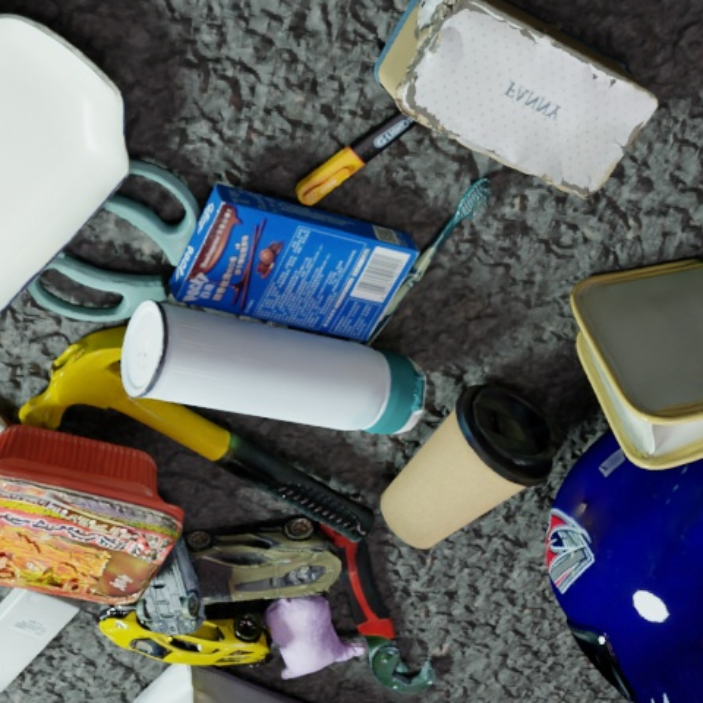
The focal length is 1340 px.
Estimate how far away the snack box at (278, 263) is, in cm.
93.3
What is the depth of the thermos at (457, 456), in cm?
106.6
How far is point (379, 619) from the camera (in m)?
1.203
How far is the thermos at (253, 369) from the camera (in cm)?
95.6
